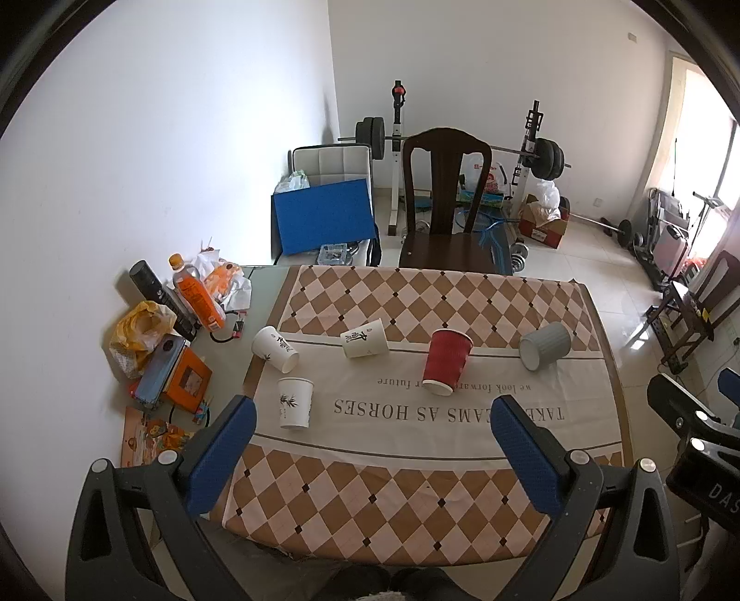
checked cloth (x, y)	(393, 499)
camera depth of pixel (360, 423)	507 millimetres
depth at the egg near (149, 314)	Not in frame
